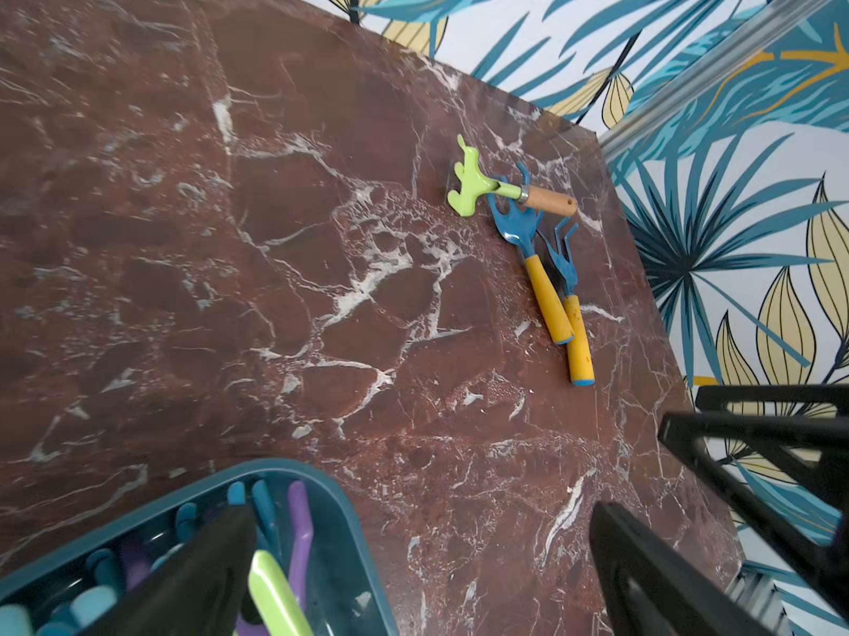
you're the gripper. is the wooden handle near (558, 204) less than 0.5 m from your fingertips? yes
